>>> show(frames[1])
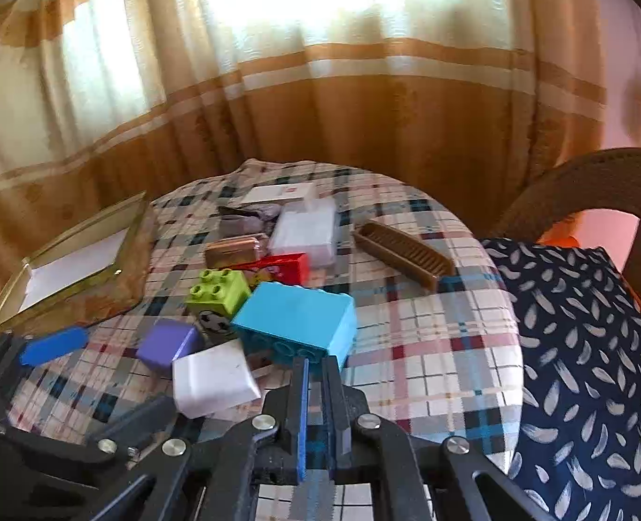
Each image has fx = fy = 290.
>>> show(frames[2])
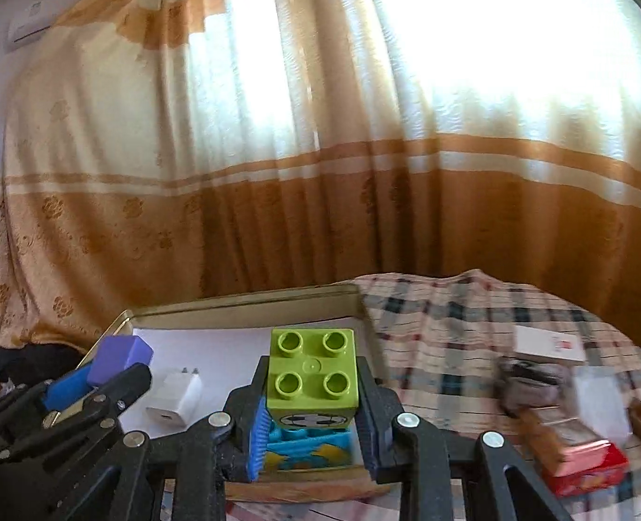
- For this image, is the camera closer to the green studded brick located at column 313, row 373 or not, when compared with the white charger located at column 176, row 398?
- Yes
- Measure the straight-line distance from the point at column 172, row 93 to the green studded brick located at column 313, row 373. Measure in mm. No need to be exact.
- Around 1325 mm, point to point.
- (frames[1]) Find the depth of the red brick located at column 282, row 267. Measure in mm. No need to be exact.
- 201 mm from the camera.
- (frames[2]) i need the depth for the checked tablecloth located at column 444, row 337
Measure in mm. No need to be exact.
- Around 273 mm.
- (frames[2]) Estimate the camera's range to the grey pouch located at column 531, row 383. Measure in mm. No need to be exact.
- The grey pouch located at column 531, row 383 sits about 159 mm away.
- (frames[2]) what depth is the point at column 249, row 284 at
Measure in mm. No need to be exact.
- The point at column 249, row 284 sits about 1220 mm away.
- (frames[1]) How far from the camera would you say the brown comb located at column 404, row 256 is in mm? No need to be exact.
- The camera is 205 mm from the brown comb located at column 404, row 256.
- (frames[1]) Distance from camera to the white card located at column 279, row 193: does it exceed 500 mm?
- No
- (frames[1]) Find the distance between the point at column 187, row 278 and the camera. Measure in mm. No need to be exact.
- Depth: 262 mm.
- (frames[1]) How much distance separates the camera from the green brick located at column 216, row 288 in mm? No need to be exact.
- About 179 mm from the camera.
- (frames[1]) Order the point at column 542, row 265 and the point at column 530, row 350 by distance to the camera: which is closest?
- Looks like the point at column 530, row 350.
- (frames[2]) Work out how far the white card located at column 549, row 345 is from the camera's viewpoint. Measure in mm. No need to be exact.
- Maybe 192 mm.
